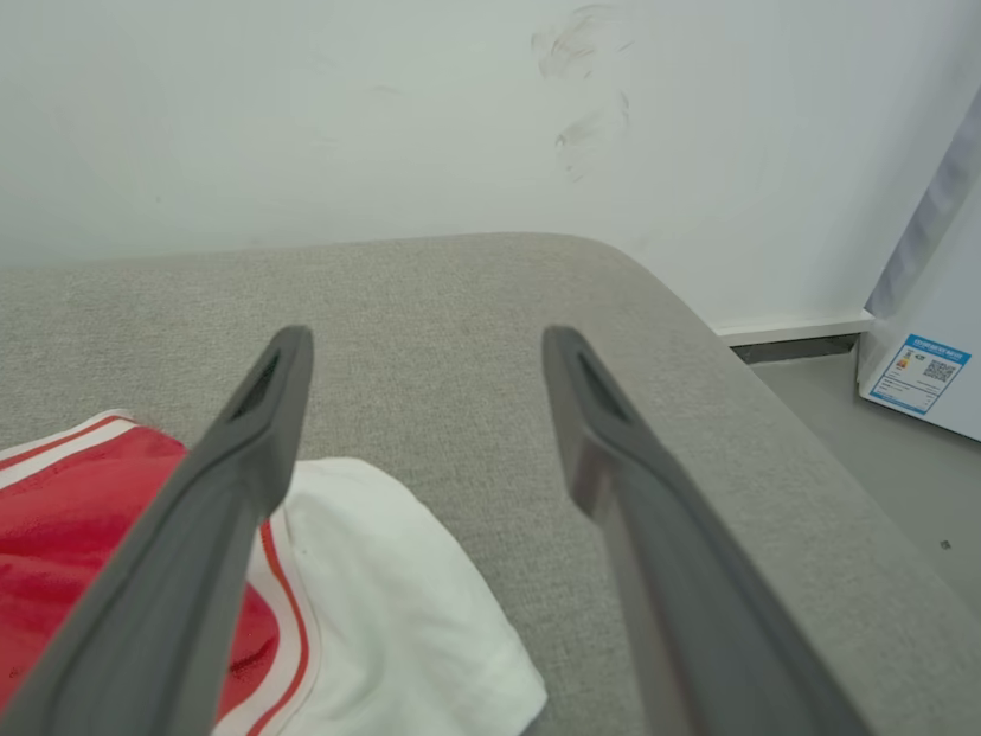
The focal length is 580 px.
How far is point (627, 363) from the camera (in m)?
0.334
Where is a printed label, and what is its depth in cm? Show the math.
Pixel: (924, 368)
Edges: (897, 406), (941, 344)
Size in the image = √((941 - 897)² + (406 - 344)²) = 76 px
Actual size ≈ 10.0 cm
Distance from the camera = focal length · actual size / size in the image = 580 · 10.0 / 76 = 76.3 cm
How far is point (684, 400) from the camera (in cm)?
31.2
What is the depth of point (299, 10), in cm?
51.1
